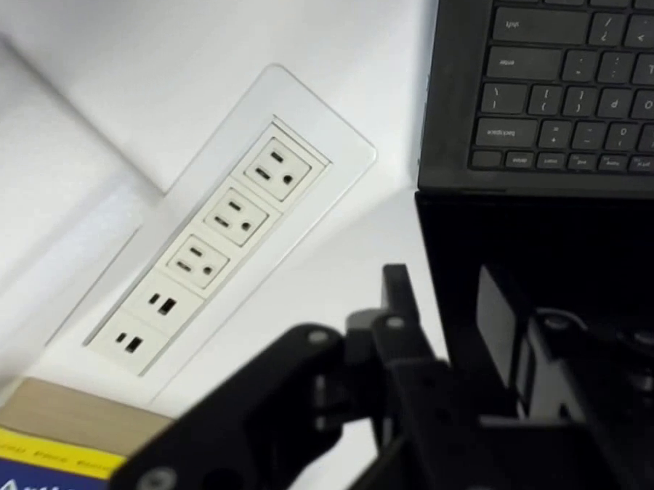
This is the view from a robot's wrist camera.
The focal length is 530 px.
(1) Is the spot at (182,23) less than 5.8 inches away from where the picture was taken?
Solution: No.
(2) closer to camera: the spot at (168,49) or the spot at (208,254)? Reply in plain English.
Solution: The spot at (168,49) is closest.
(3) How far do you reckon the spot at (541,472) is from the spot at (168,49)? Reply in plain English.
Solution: approx 10.1 inches
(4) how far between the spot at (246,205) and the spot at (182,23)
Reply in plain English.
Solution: Looks like 3.9 inches.
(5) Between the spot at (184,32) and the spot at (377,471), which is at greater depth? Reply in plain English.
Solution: Looks like the spot at (184,32).
